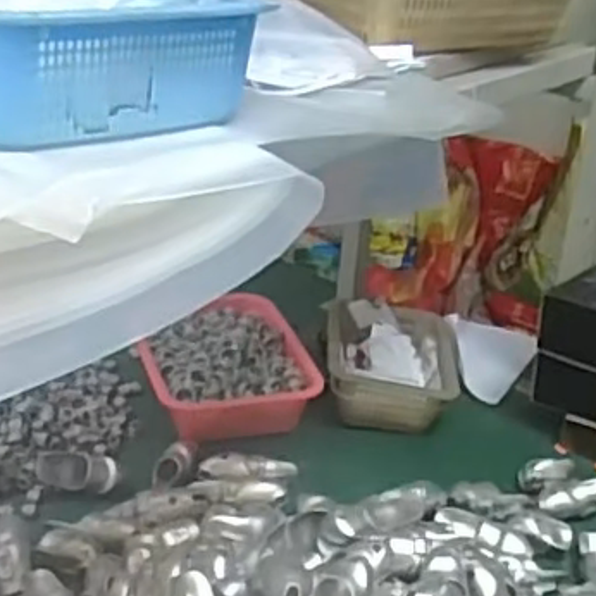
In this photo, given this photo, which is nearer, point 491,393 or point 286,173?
point 286,173

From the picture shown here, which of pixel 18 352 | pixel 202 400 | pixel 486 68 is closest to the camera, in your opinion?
pixel 18 352

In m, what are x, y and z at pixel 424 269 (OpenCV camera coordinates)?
(0.325, -0.073, 2.549)

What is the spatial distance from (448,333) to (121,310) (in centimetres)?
81.8

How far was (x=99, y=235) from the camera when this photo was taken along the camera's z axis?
53.8 cm

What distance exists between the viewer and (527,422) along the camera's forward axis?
1.236 meters

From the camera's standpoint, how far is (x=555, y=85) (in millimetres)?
1074

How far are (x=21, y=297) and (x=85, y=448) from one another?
614 millimetres

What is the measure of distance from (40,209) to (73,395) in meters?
0.734

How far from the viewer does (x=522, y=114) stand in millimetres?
2512

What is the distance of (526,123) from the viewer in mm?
2522

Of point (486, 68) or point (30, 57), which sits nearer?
point (30, 57)

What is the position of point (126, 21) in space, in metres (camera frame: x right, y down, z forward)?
(-0.087, -0.140, 0.509)

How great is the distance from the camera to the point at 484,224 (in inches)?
102.22

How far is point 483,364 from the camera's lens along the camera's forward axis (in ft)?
4.379

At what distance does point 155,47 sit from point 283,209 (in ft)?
0.353

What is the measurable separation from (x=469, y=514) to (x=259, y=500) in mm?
216

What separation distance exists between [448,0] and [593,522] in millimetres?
550

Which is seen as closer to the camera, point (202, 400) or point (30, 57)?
point (30, 57)

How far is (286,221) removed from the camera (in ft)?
1.769

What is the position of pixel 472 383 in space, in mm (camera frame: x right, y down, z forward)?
(227, 111, 1280)

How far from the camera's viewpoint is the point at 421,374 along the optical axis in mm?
1270

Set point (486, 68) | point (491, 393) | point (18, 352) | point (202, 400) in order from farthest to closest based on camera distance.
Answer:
point (491, 393), point (202, 400), point (486, 68), point (18, 352)
